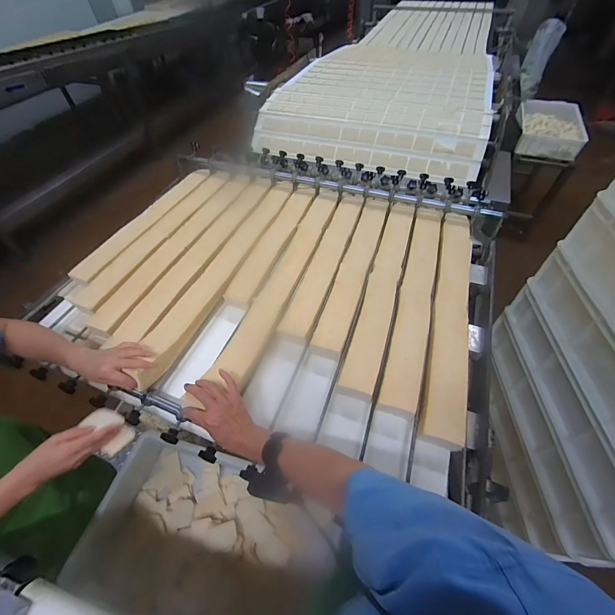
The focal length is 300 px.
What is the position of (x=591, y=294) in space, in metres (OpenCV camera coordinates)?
(0.643, -0.029, 0.670)

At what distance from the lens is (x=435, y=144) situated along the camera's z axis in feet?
4.45

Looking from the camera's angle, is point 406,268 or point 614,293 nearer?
point 614,293

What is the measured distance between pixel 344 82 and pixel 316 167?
0.95m

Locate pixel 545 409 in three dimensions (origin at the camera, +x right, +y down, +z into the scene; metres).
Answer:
(0.649, 0.279, 0.805)

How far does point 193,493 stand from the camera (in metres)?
0.95

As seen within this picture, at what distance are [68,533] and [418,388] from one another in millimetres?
958

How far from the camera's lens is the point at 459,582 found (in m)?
0.20

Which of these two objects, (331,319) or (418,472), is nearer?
(418,472)

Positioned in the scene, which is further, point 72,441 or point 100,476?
point 100,476

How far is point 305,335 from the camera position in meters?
0.72

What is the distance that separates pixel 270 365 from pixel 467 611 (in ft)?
1.82

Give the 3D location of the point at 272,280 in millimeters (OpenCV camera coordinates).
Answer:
(-98, -77, 836)

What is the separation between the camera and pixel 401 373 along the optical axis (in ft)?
2.12

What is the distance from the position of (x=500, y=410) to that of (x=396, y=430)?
23.76 inches

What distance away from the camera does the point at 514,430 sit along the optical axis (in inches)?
36.66

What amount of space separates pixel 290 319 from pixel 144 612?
820mm

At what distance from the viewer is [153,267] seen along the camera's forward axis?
34.72 inches

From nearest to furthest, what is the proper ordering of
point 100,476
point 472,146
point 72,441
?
point 72,441 < point 100,476 < point 472,146

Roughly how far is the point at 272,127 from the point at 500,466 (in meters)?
1.77

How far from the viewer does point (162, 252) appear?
92.0cm

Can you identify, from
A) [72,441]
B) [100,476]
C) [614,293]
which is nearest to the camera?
[72,441]

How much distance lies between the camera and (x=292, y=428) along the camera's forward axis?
24.02 inches
